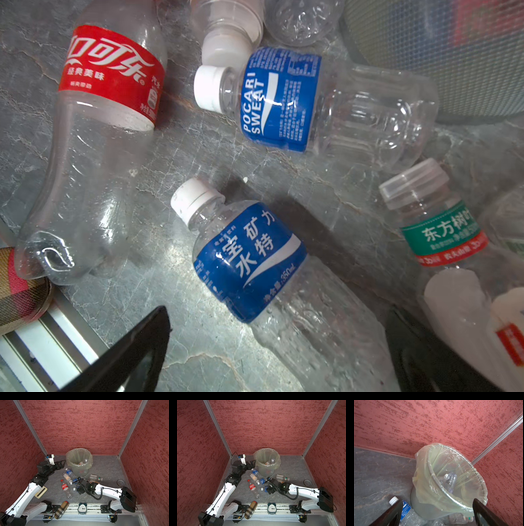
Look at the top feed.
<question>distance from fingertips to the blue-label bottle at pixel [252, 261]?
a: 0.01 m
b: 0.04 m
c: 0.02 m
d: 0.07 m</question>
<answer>b</answer>
